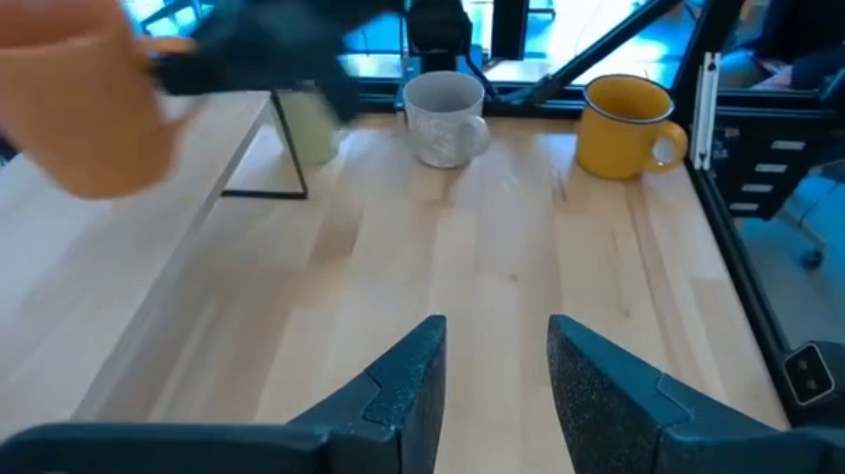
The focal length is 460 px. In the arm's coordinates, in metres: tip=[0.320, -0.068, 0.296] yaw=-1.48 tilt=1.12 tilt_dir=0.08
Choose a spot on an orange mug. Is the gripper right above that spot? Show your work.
Orange mug: pixel (82, 114)
Where the gripper would land: below the picture
Gap right in the picture ≈ -0.208 m
Gap up in the picture ≈ 0.155 m
Picture right, in the arm's axes = (cos(yaw), sin(yaw)) = (cos(-1.48), sin(-1.48)) = (0.091, -0.996)
Picture up, in the arm's axes = (-sin(yaw), cos(yaw)) = (0.996, 0.091)
Move = gap right × picture right + gap up × picture up = -0.208 × (0.091, -0.996) + 0.155 × (0.996, 0.091) = (0.135, 0.221) m
Goal = tip + move = (0.320, -0.068) + (0.135, 0.221) = (0.455, 0.153) m
Length of the move = √(0.135² + 0.221²) = 0.259 m
Lined up (within 0.02 m)? 0.259 ≥ 0.02, so no
